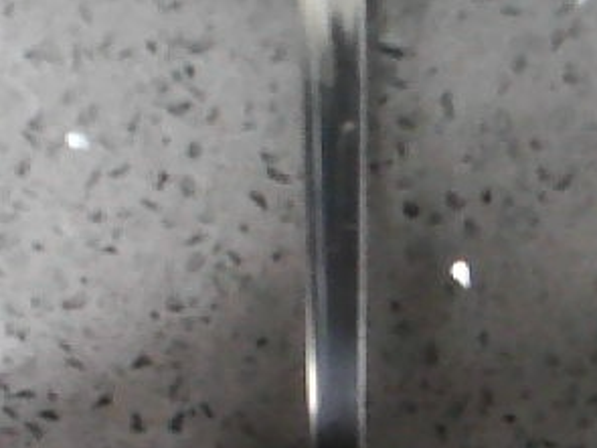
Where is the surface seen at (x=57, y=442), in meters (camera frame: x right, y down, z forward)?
(-0.030, 0.027, 0.121)

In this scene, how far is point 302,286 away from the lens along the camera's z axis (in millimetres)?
124

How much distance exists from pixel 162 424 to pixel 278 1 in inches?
2.10

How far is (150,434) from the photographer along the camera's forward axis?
0.123 meters

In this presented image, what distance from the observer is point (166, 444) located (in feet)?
0.404

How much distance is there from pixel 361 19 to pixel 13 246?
0.163ft

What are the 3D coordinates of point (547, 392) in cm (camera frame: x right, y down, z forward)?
(3.3, 2.2, 13.0)

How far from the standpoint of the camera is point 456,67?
0.125m

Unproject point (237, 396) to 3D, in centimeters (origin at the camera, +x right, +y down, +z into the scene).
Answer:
(-0.8, 2.2, 12.4)

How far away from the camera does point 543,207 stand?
0.128m

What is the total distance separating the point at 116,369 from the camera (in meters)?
0.122

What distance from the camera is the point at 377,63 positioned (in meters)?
0.123

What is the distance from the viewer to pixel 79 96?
0.118 meters

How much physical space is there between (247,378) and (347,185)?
0.027 m

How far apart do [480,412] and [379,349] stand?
1.6 centimetres

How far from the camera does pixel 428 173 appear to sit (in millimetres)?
125

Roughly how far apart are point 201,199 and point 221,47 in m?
0.018
